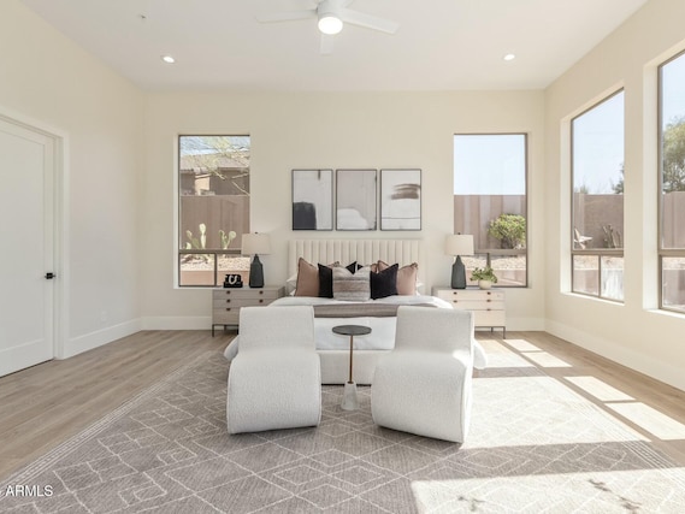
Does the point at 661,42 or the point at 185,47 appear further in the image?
the point at 185,47

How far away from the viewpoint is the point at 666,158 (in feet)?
12.8

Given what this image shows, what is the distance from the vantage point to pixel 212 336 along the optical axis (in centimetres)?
587

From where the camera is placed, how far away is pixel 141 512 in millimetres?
1913

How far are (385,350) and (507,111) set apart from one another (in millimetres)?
4441

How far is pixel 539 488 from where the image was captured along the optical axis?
2.07 metres

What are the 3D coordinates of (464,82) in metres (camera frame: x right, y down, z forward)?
(1.75, -2.50, 5.87)

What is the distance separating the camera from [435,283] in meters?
6.23

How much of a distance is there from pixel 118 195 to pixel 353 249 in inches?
132

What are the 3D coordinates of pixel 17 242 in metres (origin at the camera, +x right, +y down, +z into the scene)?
(-3.27, -0.15, 4.24)

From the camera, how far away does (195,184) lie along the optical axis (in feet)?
21.4

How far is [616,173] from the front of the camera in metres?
4.63

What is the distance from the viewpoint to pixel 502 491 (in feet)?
6.70

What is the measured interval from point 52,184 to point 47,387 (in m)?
2.25

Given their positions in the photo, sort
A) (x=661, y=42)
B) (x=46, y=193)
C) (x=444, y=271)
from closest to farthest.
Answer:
(x=661, y=42)
(x=46, y=193)
(x=444, y=271)

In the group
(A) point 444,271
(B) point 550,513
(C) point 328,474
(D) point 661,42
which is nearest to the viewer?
(B) point 550,513

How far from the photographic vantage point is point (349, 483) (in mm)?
2127

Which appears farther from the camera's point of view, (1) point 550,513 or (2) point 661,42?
(2) point 661,42

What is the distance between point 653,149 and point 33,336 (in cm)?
664

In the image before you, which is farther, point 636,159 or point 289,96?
point 289,96

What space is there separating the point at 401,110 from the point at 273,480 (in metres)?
5.45

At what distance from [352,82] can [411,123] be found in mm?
1068

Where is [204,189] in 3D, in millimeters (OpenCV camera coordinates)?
(-2158, -1053, 6503)
